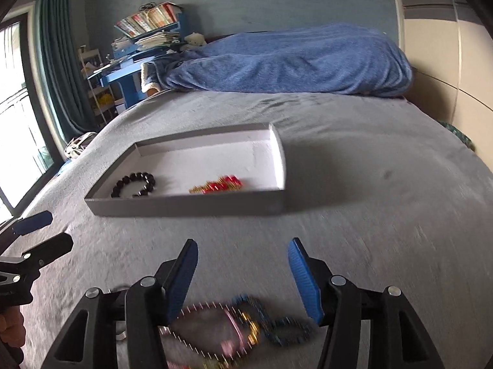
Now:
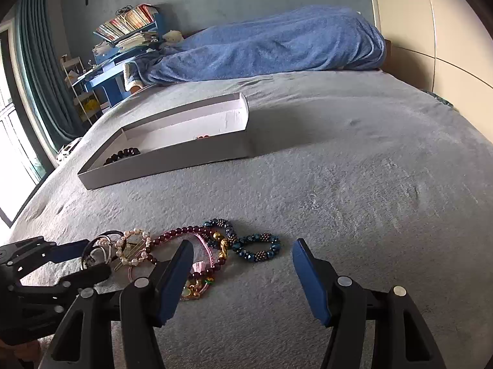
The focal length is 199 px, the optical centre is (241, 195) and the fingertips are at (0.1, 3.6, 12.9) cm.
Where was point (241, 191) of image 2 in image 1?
[273, 261]
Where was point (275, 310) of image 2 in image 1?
out of view
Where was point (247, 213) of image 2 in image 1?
[280, 290]
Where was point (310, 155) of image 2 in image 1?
[345, 219]
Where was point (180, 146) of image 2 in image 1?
[207, 197]
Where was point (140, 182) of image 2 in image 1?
[156, 225]
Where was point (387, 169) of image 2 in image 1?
[417, 242]
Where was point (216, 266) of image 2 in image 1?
[246, 348]
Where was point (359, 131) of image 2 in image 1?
[391, 188]
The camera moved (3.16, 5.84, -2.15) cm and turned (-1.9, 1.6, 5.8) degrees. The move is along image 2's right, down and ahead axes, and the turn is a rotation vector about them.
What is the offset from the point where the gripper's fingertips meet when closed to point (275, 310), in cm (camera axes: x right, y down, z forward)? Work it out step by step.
Same point in image 1: out of view, so can't triangulate
Depth: about 11.1 cm
Right of the camera: about 2.2 cm
Down from the camera: about 7.4 cm
Offset = (right, down, depth) - fingertips = (2.2, 7.4, 11.1) - (0.1, 3.6, 12.9) = (2.1, 3.8, -1.8) cm
Would the fingertips close on that exact spot? no
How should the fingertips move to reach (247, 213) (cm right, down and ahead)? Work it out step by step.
Same point in image 1: (280, 290)
Lens distortion: too large to triangulate
Depth: about 18.0 cm
Right of the camera = (x - centre x) * depth / focal length = (247 - 241) * 18.0 / 199 = 0.5 cm
Down from the camera = (y - centre y) * depth / focal length = (213 - 195) * 18.0 / 199 = 1.6 cm
Offset = (right, down, depth) - fingertips = (0.5, 1.6, 18.0) - (0.1, 3.6, 12.9) = (0.4, -2.0, 5.1) cm
Would the fingertips close on that exact spot? no
